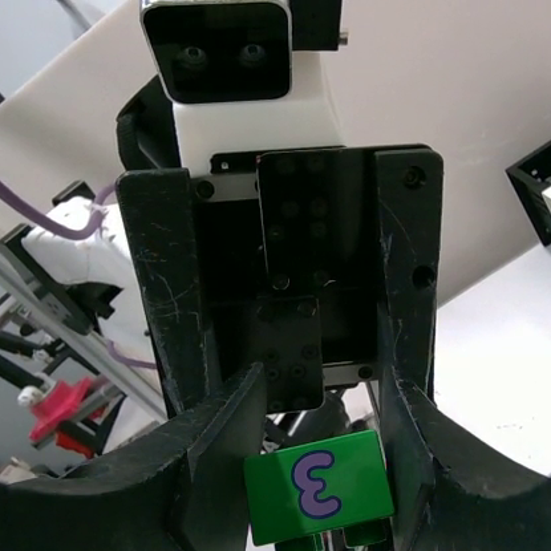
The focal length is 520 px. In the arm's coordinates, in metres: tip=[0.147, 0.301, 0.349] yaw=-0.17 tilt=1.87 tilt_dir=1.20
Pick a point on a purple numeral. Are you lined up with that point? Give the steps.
Purple numeral: pixel (321, 460)
Where the gripper would land, going straight down: below the image
Gap right in the image ≈ 0.003 m
Gap up in the image ≈ -0.035 m (measured parallel to the ground, though from here the point appears above the landing spot)
Image right, in the arm's axes = (cos(yaw), sin(yaw)) = (cos(-0.17), sin(-0.17)) = (0.986, -0.169)
Image up, in the arm's axes = (-sin(yaw), cos(yaw)) = (0.169, 0.986)
Move = gap right × image right + gap up × image up = 0.003 × (0.986, -0.169) + (-0.035) × (0.169, 0.986) = (-0.003, -0.035) m
New position = tip + move = (0.147, 0.301) + (-0.003, -0.035) = (0.144, 0.266) m
Length of the move = √((-0.003)² + (-0.035)²) = 0.035 m
Lined up (within 0.02 m)? 0.035 ≥ 0.02, so no
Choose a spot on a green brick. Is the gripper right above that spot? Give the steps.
Green brick: pixel (286, 513)
Where the gripper would land, going straight down: below the image
Gap right in the image ≈ -0.008 m
Gap up in the image ≈ -0.043 m (measured parallel to the ground, though from here the point appears above the landing spot)
Image right, in the arm's axes = (cos(yaw), sin(yaw)) = (cos(-0.17), sin(-0.17)) = (0.986, -0.169)
Image up, in the arm's axes = (-sin(yaw), cos(yaw)) = (0.169, 0.986)
Move = gap right × image right + gap up × image up = -0.008 × (0.986, -0.169) + (-0.043) × (0.169, 0.986) = (-0.015, -0.041) m
New position = tip + move = (0.147, 0.301) + (-0.015, -0.041) = (0.132, 0.260) m
Length of the move = √((-0.015)² + (-0.041)²) = 0.044 m
Lined up (within 0.02 m)? 0.044 ≥ 0.02, so no
